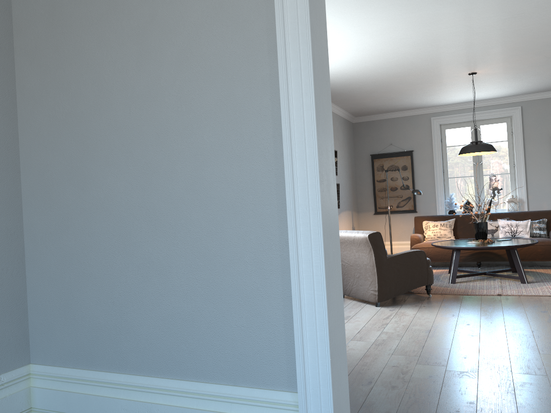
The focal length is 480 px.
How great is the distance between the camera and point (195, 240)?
6.87ft

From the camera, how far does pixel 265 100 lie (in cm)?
195

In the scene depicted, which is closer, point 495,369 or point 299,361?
point 299,361

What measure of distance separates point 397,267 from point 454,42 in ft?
8.06

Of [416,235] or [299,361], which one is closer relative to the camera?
[299,361]

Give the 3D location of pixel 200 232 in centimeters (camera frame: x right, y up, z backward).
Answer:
(-33, -13, -208)

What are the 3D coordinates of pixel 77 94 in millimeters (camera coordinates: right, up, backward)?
(-978, 537, -2361)

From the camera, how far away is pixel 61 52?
94.5 inches

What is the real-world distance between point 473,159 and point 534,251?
2155 mm

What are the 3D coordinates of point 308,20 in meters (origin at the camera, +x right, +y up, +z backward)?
(0.13, 0.71, -1.85)

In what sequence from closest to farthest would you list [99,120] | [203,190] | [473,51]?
1. [203,190]
2. [99,120]
3. [473,51]

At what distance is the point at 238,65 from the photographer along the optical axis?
2.00m

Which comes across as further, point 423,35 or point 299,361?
point 423,35

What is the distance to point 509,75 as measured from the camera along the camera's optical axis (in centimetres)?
655

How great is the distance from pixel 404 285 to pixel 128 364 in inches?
139

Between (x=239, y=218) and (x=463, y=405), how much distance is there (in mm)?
1606

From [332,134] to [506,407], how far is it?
170cm

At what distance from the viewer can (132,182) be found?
2230mm

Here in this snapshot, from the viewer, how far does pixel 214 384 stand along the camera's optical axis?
2.05 meters

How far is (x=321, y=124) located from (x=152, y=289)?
1072 mm

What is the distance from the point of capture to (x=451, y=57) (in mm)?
5564

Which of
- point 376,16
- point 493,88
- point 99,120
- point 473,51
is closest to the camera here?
point 99,120

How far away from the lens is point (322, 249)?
72.6 inches
